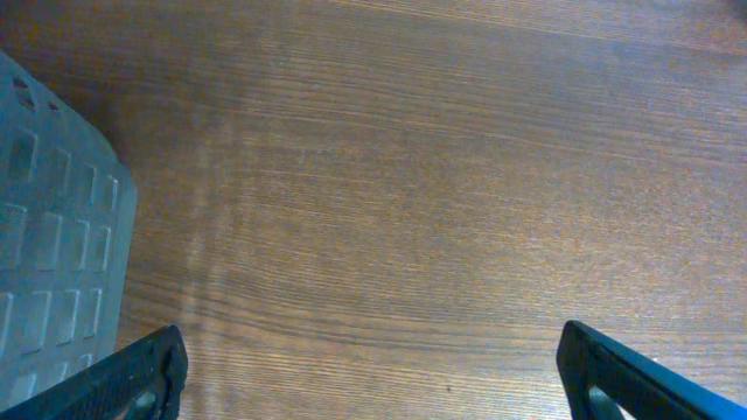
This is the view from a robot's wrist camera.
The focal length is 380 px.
Is the grey basket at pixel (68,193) sitting left or right of the fingertips?
Answer: left
What forward distance along the tool axis separates the fingertips from the grey basket? Roughly is fine.
Answer: 11 cm
